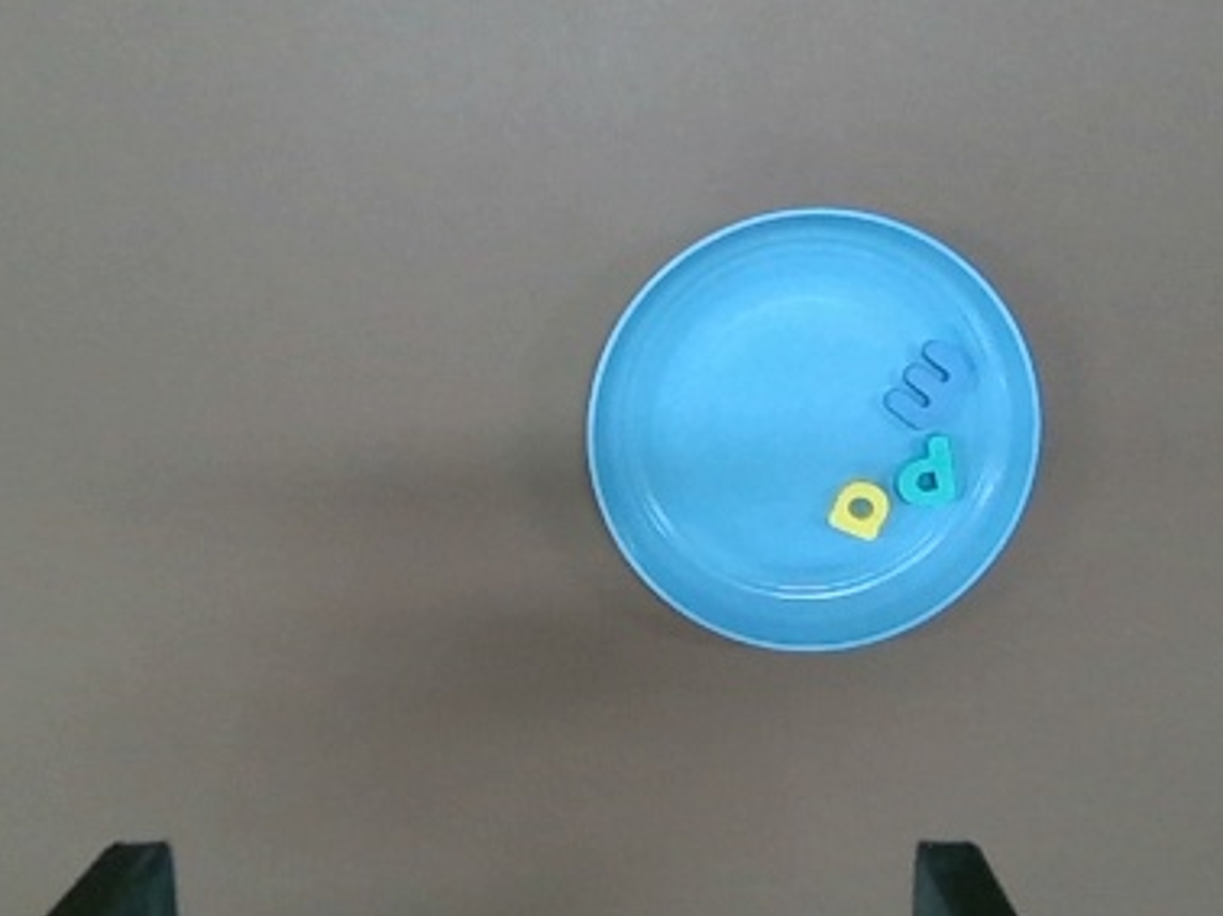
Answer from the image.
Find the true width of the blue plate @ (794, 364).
My estimate is 19.6 cm.
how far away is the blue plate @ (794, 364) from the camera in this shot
I'd estimate 56.0 cm.
